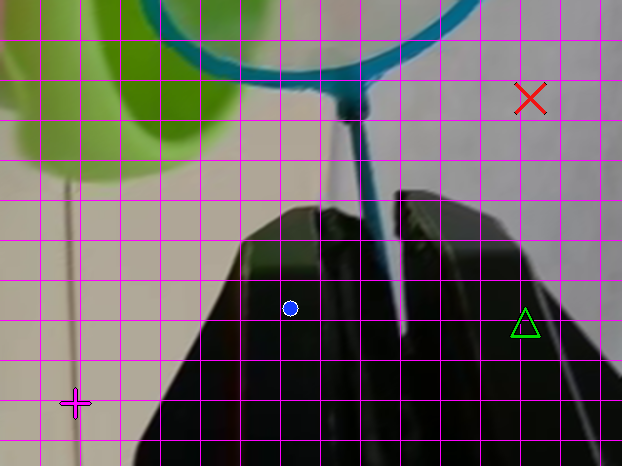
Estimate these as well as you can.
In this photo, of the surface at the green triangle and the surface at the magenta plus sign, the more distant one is the surface at the magenta plus sign.
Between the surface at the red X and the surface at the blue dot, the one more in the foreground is the surface at the blue dot.
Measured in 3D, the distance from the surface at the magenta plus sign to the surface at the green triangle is 31.4 cm.
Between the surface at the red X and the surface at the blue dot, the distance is 65.5 cm.
